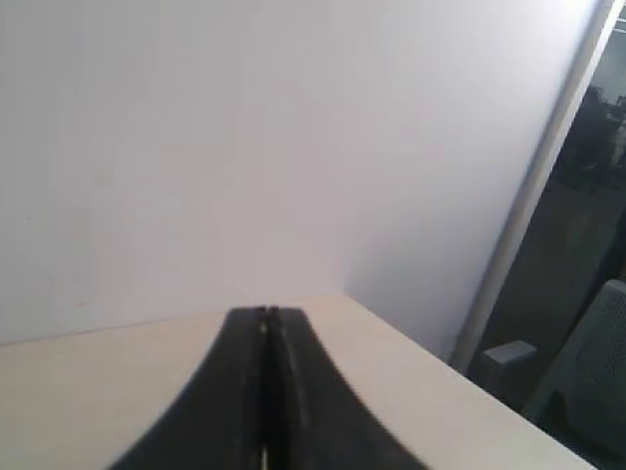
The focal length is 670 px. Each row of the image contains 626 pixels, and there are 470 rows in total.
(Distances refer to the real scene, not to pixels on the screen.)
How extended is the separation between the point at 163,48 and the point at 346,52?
0.909ft

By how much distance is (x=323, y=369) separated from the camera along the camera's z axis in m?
0.10

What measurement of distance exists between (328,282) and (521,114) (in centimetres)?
47.5

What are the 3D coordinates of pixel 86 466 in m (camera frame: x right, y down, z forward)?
(-0.217, 0.220, 0.655)

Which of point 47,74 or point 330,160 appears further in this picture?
point 330,160

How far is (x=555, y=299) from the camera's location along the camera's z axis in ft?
7.69

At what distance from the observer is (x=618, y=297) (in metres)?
1.28

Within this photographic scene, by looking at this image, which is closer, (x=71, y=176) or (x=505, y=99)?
(x=71, y=176)

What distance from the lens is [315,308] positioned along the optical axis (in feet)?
3.58

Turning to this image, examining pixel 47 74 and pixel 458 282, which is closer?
pixel 47 74

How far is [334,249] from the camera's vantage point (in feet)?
3.48

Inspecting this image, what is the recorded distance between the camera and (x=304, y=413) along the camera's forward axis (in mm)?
84

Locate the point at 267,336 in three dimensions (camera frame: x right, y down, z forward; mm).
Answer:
(-7, 15, 104)

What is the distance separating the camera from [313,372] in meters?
0.09

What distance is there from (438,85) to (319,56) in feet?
0.83

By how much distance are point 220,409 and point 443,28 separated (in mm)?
991

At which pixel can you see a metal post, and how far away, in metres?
[555,140], 1.255 metres

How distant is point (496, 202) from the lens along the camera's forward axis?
51.04 inches
